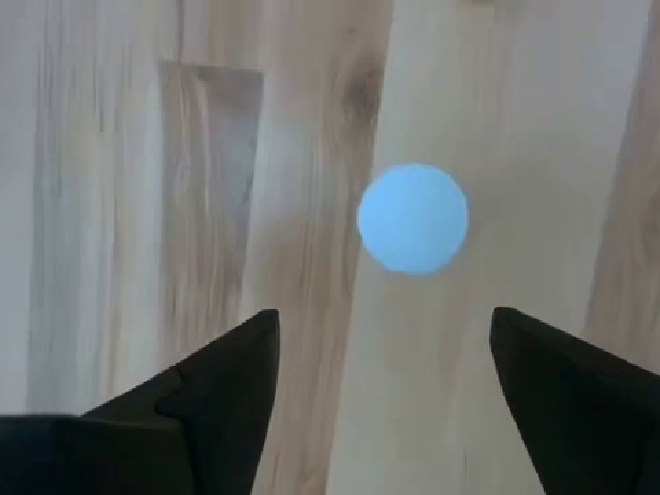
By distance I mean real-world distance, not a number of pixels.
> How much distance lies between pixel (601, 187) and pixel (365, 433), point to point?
Around 13.0 centimetres.
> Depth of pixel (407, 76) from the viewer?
Estimated at 16.0 centimetres.
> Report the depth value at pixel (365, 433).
I'd estimate 17.8 centimetres.
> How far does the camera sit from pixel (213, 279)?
17.7 centimetres or so.
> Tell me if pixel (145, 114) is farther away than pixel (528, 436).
yes
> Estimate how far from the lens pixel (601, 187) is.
About 15.8 centimetres.
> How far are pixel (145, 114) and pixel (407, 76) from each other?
Approximately 10.0 centimetres.
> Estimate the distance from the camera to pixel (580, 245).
Roughly 16.1 centimetres from the viewpoint.
